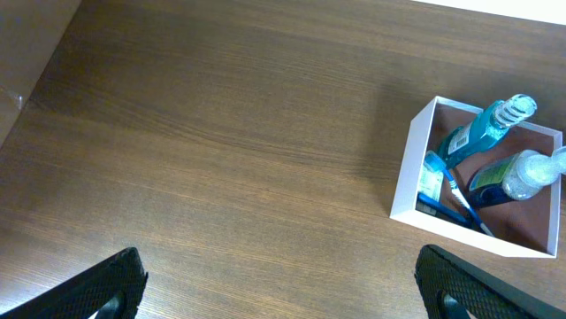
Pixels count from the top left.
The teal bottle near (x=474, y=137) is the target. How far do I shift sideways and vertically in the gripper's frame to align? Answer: right by 27.1 cm, then down by 7.8 cm
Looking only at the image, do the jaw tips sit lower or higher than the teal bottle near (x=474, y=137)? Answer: lower
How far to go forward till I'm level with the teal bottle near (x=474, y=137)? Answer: approx. 31.1 cm
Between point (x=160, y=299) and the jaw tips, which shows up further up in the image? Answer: the jaw tips
